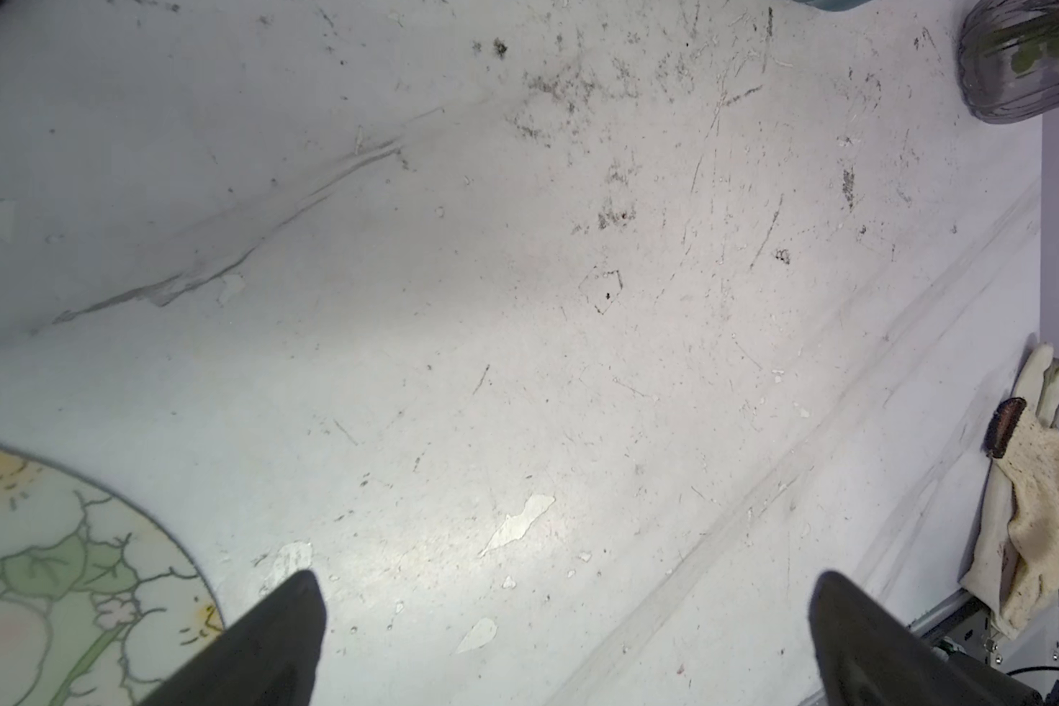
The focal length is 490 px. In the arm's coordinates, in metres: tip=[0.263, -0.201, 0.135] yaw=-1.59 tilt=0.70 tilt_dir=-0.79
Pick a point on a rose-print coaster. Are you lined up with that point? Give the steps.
Rose-print coaster: at (54, 604)
Where the gripper would land if it went straight down: (431, 462)
Error right in the image ≈ -0.110 m
Error up in the image ≈ -0.025 m
Image right, in the arm's axes = (cos(yaw), sin(yaw)) = (cos(-1.59), sin(-1.59)) = (-0.019, -1.000)
Image up, in the arm's axes = (-sin(yaw), cos(yaw)) = (1.000, -0.019)
Move = error right × image right + error up × image up = -0.110 × (-0.019, -1.000) + (-0.025) × (1.000, -0.019) = (-0.023, 0.110) m
Target = tip + move = (0.263, -0.201) + (-0.023, 0.110) = (0.240, -0.091) m
Distance to move = √((-0.023)² + 0.110²) = 0.112 m
Lined up (within 0.02 m)? 0.112 ≥ 0.02, so no
